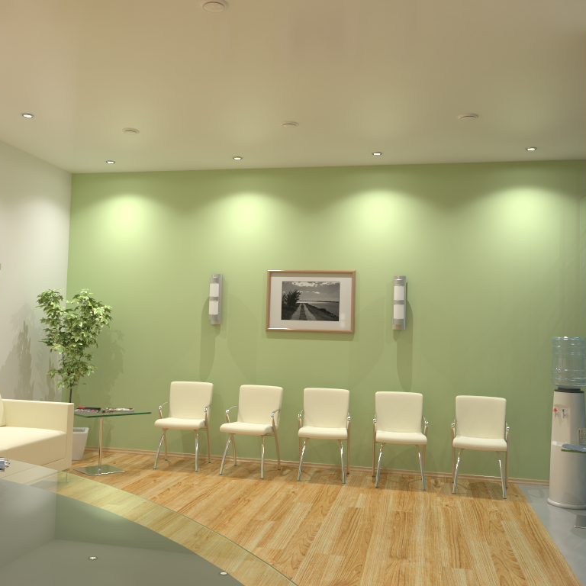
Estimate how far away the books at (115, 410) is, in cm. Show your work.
Edges: (101, 409), (134, 409)
Real span ≈ 33.5 cm
Span in the image = 134 - 101 = 33 px
Focal length ≈ 680 px
Distance from the camera = focal length × real span / span in the image = 680 × 33.5 / 33 = 690.3 cm
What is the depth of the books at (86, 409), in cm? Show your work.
Edges: (75, 408), (101, 410)
Real span ≈ 25.6 cm
Span in the image = √((101 - 75)² + (410 - 408)²) = 26 px
Distance from the camera = focal length × real span / span in the image = 680 × 25.6 / 26 = 669.5 cm
